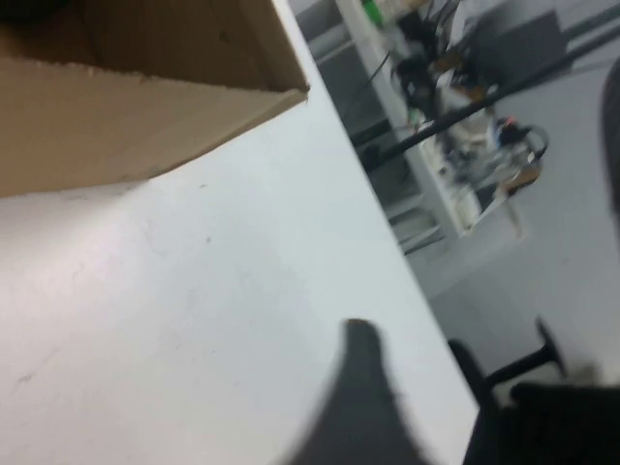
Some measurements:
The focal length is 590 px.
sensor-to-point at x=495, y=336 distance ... 2507 millimetres
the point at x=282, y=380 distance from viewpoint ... 427 millimetres
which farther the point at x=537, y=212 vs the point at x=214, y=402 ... the point at x=537, y=212
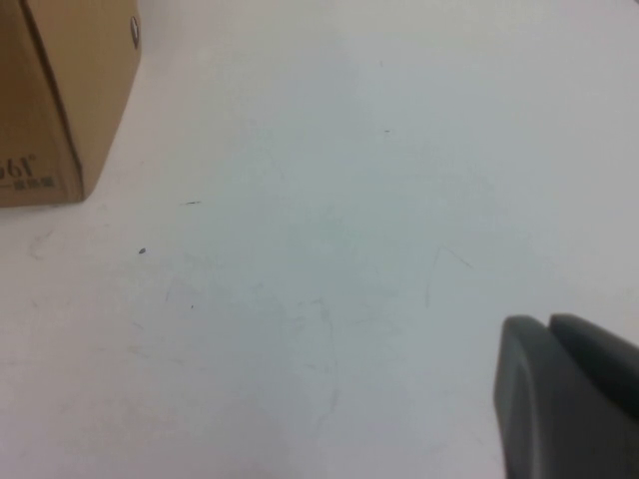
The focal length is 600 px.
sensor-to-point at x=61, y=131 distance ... 332 millimetres
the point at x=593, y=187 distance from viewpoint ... 372 millimetres
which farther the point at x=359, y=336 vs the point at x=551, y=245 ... the point at x=551, y=245
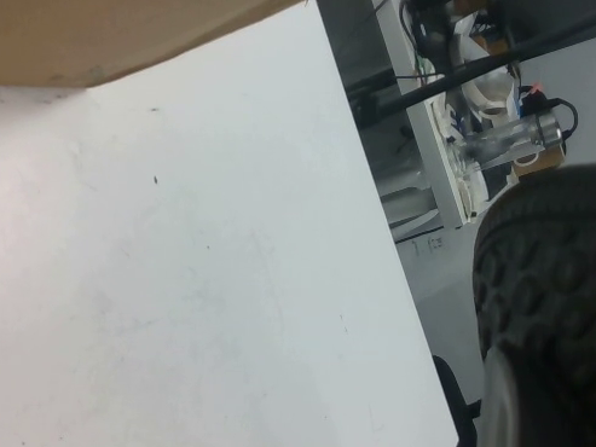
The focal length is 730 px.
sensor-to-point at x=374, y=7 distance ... 1265 millimetres
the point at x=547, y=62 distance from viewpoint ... 2344 millimetres
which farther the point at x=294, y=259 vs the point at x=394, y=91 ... the point at x=394, y=91
